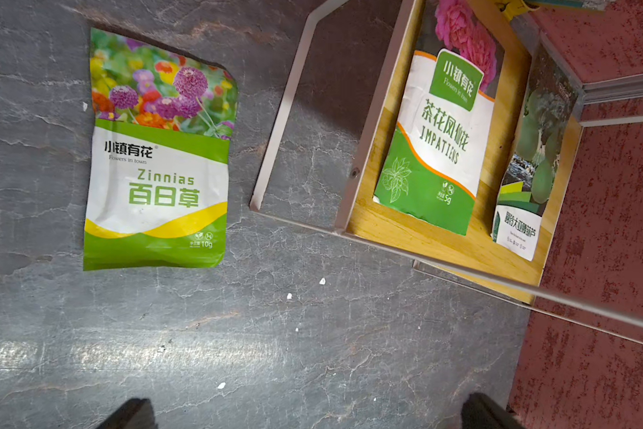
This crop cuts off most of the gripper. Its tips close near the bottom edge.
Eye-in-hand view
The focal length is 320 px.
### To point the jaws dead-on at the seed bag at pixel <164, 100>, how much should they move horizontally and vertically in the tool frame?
It's 12.2 centimeters to the left and 5.5 centimeters up in the gripper's frame.

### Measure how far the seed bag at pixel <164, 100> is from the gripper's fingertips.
About 26.7 centimeters straight-line.

